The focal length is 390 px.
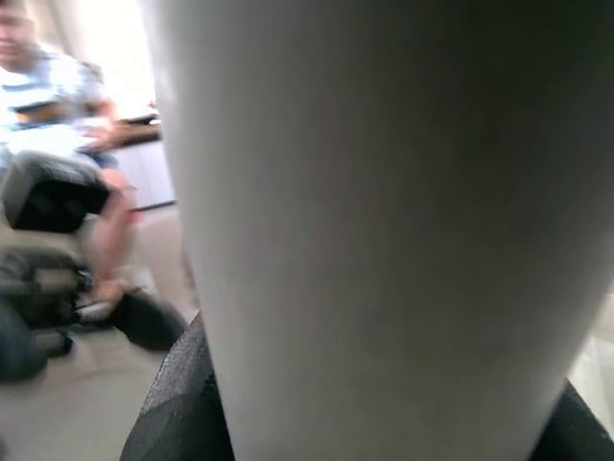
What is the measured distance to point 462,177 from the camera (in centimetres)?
4.2

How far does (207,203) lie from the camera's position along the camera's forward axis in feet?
0.170

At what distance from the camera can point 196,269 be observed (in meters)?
0.060

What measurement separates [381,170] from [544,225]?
0.066ft

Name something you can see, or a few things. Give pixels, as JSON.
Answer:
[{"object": "seated person", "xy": [57, 126]}]

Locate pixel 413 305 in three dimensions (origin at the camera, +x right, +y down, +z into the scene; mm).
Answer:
(14, 10, 48)

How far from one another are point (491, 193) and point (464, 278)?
0.011 metres

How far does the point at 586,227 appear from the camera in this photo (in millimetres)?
46

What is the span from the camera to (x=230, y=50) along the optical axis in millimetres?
43

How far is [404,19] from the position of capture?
0.039 meters

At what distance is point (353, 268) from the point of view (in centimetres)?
4.8

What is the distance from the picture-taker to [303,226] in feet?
0.154

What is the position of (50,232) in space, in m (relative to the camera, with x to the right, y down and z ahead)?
(-0.146, 0.005, 0.222)

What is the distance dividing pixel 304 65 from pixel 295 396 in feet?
0.148
